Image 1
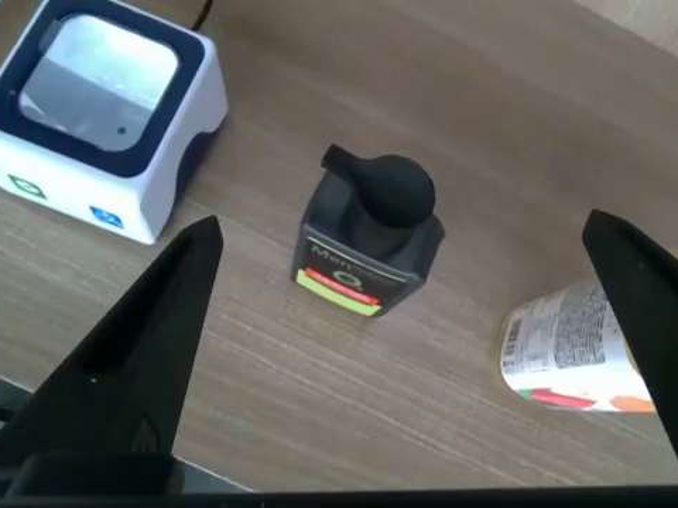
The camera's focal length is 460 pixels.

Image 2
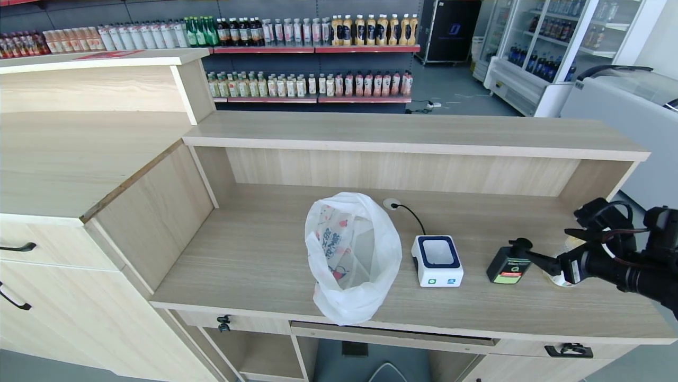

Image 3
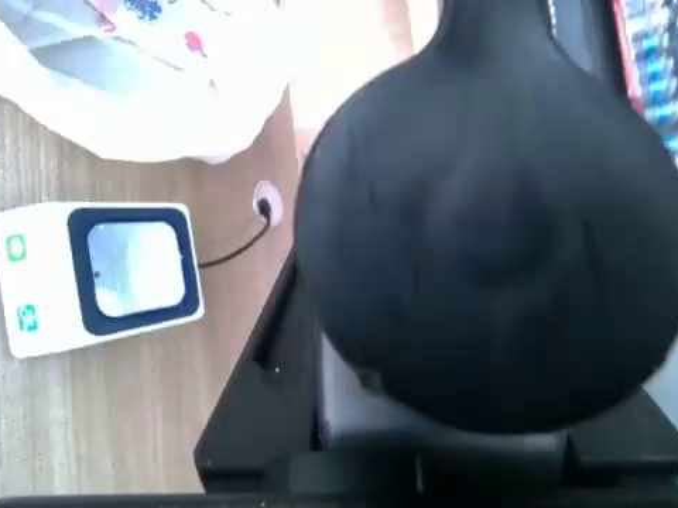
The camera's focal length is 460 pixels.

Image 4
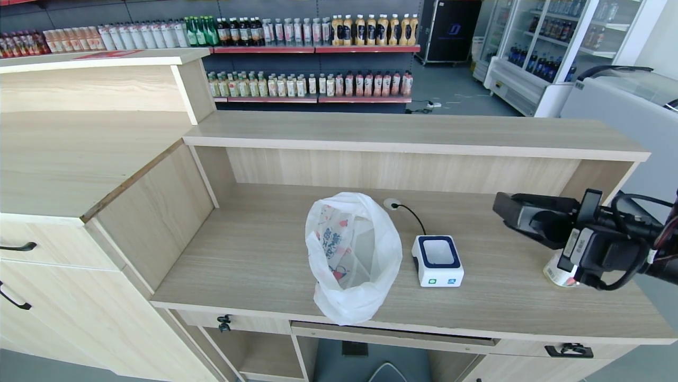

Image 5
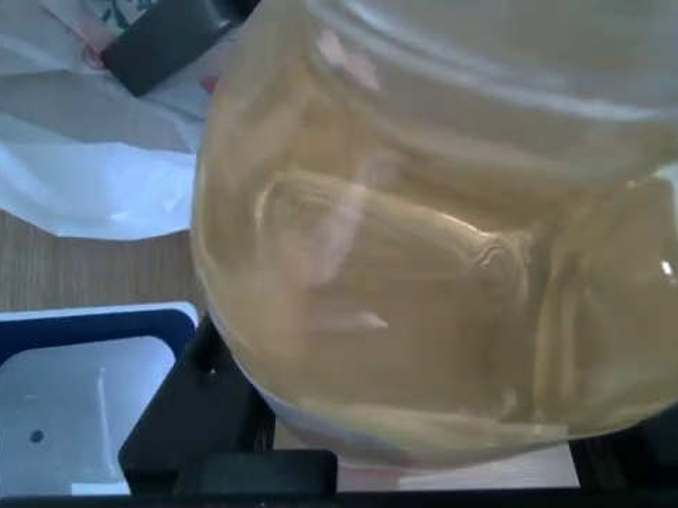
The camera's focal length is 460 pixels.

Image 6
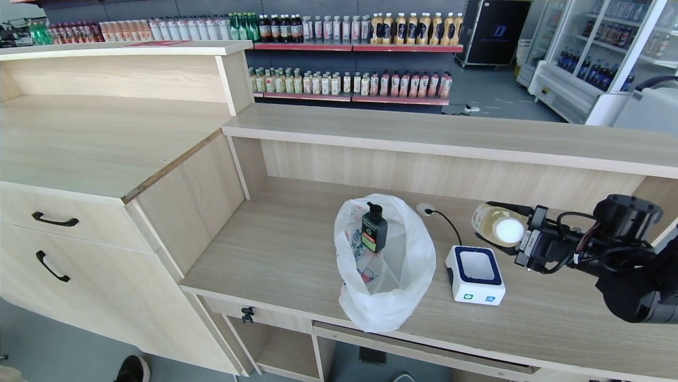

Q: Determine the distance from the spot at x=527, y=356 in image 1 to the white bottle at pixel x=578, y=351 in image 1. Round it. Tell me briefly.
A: Roughly 2 inches.
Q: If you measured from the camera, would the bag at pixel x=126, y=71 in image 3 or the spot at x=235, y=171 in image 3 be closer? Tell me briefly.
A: I'd say the bag at pixel x=126, y=71 in image 3.
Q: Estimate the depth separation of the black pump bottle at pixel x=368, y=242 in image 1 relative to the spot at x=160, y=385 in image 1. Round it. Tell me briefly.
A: It's 4 inches farther away.
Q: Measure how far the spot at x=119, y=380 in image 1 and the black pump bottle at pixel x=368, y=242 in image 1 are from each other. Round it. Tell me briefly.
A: ~5 inches
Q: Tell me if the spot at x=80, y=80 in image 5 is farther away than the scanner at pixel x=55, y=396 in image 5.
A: Yes.
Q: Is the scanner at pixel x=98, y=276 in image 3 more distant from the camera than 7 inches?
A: Yes.
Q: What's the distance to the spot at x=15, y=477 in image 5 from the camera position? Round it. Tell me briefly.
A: 6 inches, roughly.
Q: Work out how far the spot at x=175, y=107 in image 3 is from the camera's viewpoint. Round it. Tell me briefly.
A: Close to 15 inches.
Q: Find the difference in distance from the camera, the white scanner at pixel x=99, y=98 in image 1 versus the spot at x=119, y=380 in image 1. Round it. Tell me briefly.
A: Around 7 inches, I think.
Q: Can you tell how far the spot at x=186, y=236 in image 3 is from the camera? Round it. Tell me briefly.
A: Around 15 inches.
